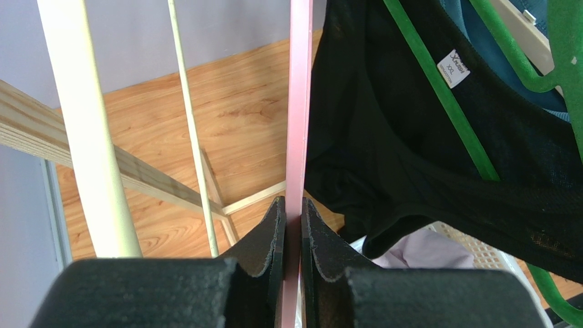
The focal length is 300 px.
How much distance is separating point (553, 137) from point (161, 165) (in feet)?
1.955

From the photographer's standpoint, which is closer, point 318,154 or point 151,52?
point 318,154

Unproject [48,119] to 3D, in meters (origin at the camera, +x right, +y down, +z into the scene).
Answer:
(-0.121, -0.023, 0.143)

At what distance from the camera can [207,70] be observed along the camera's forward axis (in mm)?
648

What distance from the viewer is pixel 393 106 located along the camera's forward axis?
0.307m

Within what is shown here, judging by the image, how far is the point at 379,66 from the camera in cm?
28.6

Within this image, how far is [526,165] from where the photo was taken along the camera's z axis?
193 millimetres

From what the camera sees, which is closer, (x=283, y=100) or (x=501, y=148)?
(x=501, y=148)

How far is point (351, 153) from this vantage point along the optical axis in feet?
1.571

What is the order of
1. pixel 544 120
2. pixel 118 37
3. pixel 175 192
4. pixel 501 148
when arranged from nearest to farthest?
pixel 544 120, pixel 501 148, pixel 175 192, pixel 118 37

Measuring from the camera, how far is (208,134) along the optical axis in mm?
612

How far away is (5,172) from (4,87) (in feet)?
1.898

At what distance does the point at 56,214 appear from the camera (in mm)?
564

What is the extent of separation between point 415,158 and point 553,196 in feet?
0.402

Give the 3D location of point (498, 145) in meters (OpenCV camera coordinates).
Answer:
(0.144, -0.015, 0.208)

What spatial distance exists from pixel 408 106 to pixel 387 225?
0.531 ft

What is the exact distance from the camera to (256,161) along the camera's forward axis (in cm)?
60.1
